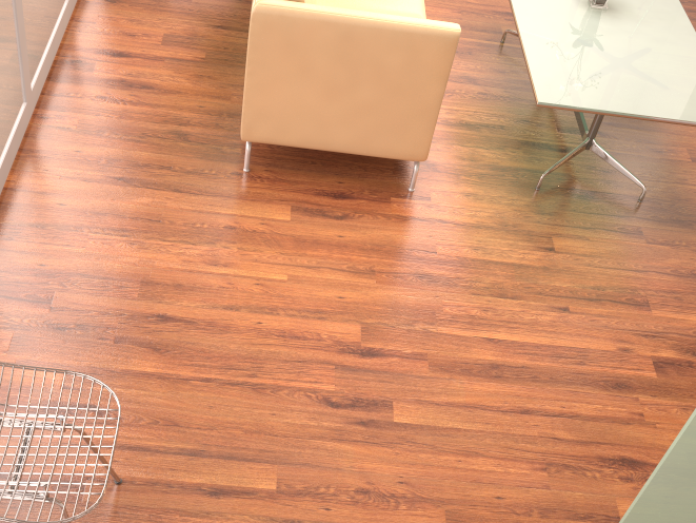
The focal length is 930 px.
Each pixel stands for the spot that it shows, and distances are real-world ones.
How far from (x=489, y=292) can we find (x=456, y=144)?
3.63ft

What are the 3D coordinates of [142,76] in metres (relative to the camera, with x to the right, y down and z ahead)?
(-1.05, -0.93, 4.91)

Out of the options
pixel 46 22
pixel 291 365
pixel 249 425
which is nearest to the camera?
pixel 249 425

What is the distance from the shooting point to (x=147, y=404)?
3264 millimetres

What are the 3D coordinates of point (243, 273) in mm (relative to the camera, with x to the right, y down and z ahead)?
(-433, 51, 3880)

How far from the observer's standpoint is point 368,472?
3.18 m

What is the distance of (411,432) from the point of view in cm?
336

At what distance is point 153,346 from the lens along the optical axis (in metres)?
3.48

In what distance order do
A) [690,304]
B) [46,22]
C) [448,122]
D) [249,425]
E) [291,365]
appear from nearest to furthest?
[249,425]
[291,365]
[690,304]
[46,22]
[448,122]

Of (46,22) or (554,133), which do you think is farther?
(554,133)

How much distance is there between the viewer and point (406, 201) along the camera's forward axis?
4.44 meters

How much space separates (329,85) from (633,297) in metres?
1.61

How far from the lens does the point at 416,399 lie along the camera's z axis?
3491 millimetres

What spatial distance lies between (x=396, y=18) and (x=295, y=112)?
582mm

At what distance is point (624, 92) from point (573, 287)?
904 millimetres

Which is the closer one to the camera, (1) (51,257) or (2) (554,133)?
(1) (51,257)

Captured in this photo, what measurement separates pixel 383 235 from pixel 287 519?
1602 mm

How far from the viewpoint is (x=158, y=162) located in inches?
172

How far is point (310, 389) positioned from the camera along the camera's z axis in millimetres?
3444

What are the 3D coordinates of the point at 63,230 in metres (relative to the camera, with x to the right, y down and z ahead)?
(-1.19, -0.13, 3.91)

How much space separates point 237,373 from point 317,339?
0.38 metres

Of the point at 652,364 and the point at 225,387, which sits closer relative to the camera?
the point at 225,387

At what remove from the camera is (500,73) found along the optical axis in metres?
5.51
